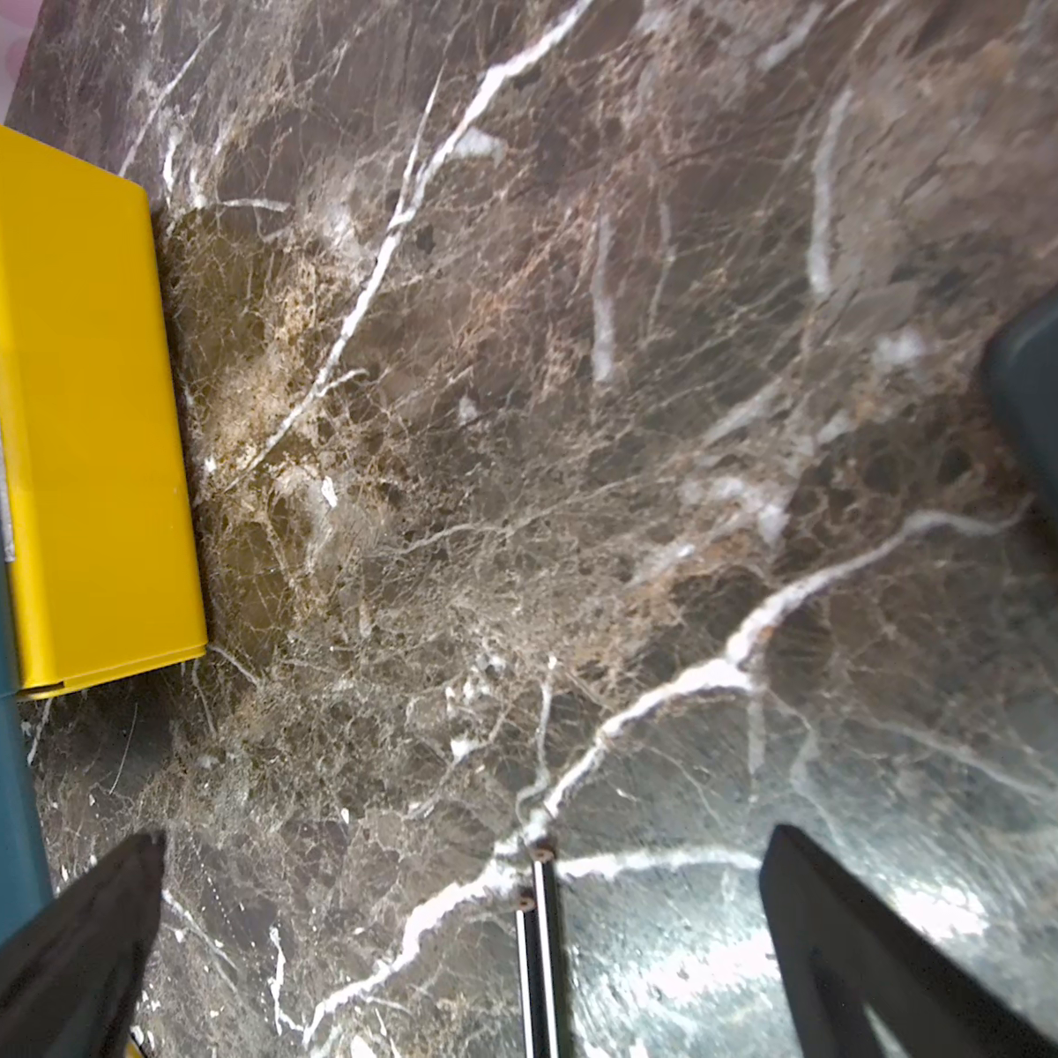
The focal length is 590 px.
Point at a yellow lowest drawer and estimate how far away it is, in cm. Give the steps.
Location: (100, 556)
Endpoints: (51, 148), (116, 677)
Size in pixels = √((116 - 51)² + (677 - 148)²) = 533 px
Actual size ≈ 20.4 cm
Distance = focal length × actual size / size in pixels = 590 × 20.4 / 533 = 22.6 cm
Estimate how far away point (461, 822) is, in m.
0.204
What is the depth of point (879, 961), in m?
0.068
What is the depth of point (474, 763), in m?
0.199
